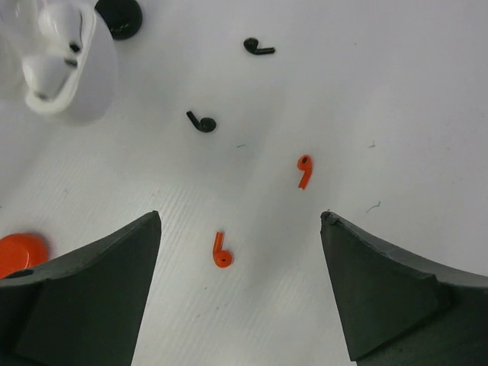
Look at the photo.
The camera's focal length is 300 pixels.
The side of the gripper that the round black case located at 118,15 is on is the left.
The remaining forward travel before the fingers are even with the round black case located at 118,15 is 239 mm.
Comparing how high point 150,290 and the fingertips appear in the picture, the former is lower.
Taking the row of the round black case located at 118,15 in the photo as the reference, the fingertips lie below it.
